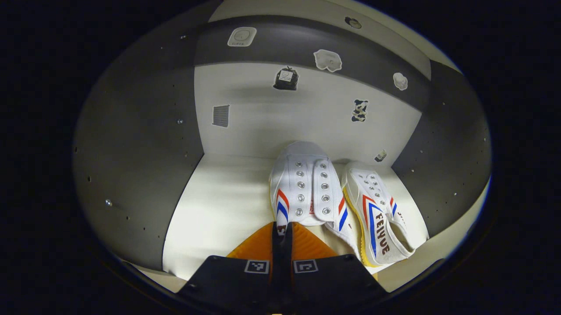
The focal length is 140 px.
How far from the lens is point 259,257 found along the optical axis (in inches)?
2.76

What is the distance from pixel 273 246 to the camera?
3.39 inches
